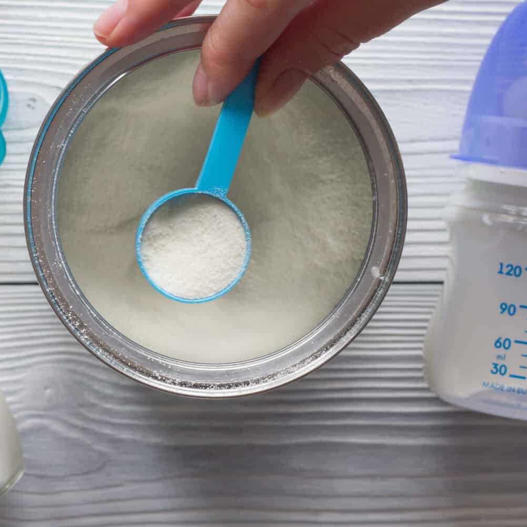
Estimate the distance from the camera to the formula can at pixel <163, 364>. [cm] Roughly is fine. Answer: 26 centimetres
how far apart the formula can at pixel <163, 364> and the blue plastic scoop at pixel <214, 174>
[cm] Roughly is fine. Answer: 6 centimetres
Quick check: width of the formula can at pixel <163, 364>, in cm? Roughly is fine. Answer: 12 centimetres
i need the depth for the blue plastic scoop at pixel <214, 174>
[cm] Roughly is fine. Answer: 26 centimetres
